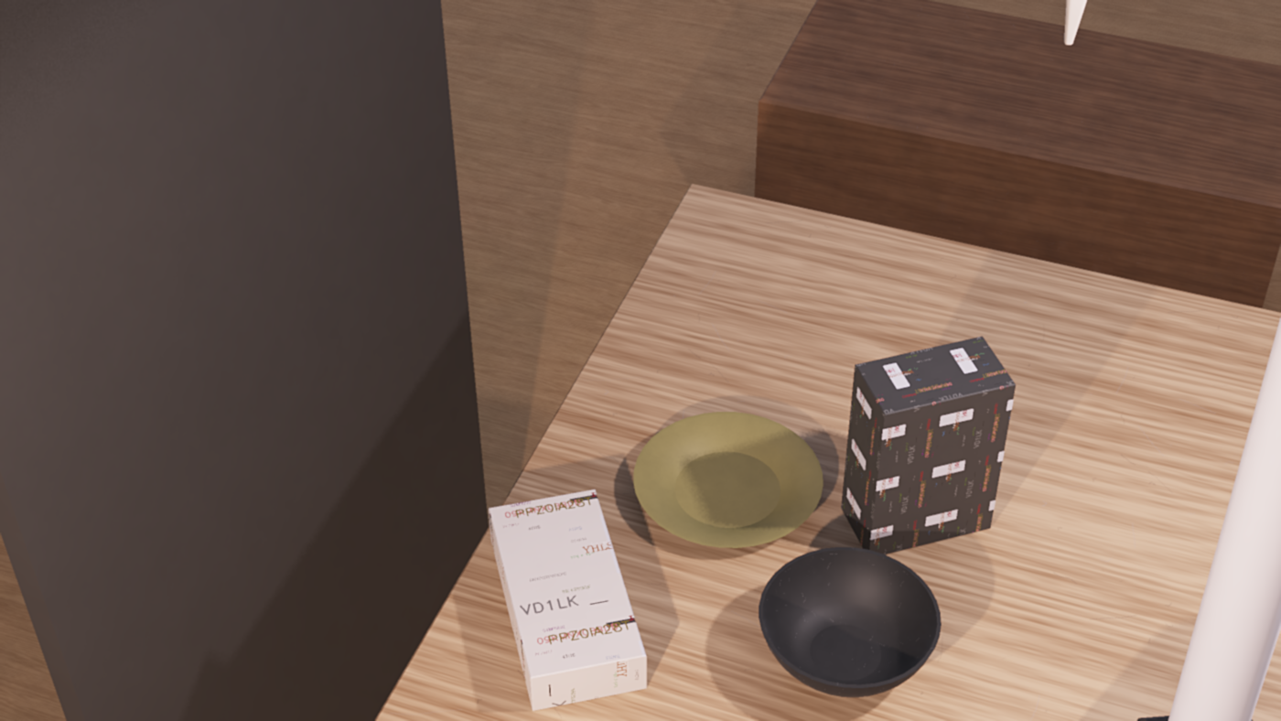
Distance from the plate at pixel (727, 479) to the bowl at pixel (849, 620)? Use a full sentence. Going straight from the bowl at pixel (849, 620) to the plate at pixel (727, 479) covers 0.17m.
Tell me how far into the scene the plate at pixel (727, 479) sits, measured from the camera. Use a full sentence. The picture puts the plate at pixel (727, 479) at a depth of 1.52m.
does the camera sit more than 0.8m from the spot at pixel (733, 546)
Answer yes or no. yes
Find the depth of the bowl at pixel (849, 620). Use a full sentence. In camera coordinates, the bowl at pixel (849, 620) has a depth of 1.41m.
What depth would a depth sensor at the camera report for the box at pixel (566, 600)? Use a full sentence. The distance from the camera to the box at pixel (566, 600) is 1.38m.
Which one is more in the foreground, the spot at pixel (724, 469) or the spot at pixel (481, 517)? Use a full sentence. From the camera's viewpoint, the closer of the spot at pixel (724, 469) and the spot at pixel (481, 517) is the spot at pixel (724, 469).
